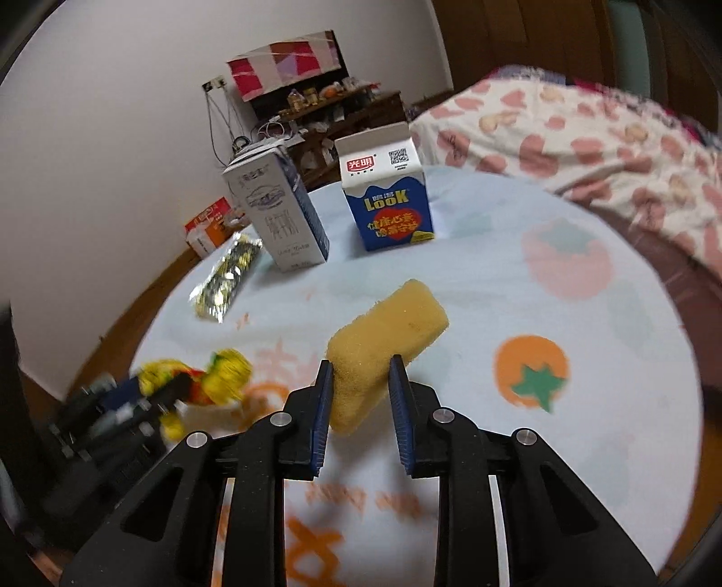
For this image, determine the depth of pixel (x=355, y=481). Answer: about 14.6 cm
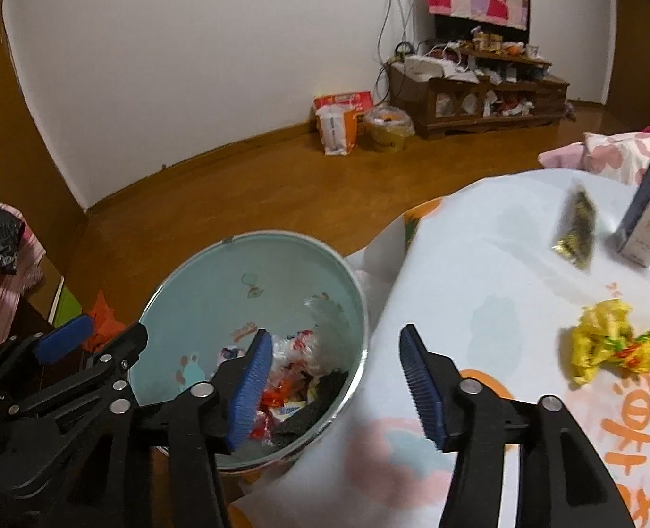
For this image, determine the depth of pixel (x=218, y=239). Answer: about 125.0 cm
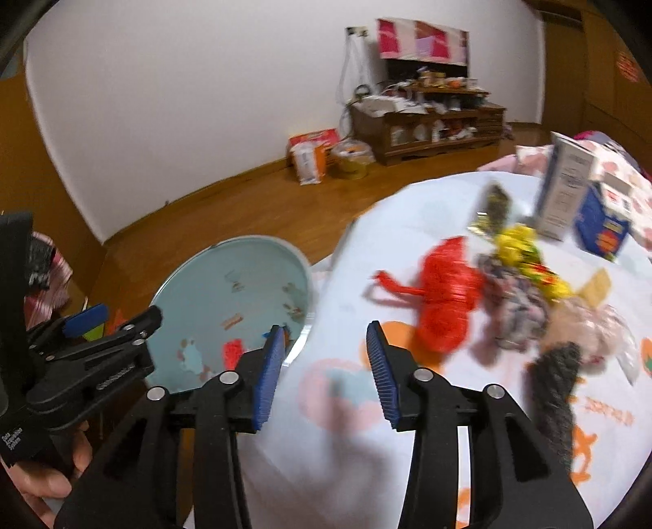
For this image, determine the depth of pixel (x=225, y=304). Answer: about 37.1 cm
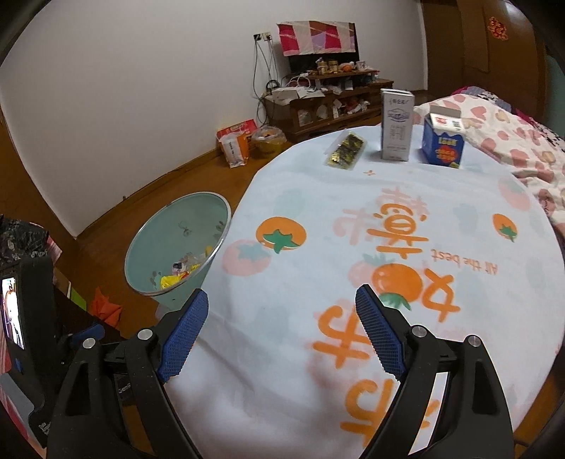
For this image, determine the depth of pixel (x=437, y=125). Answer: about 27.6 cm
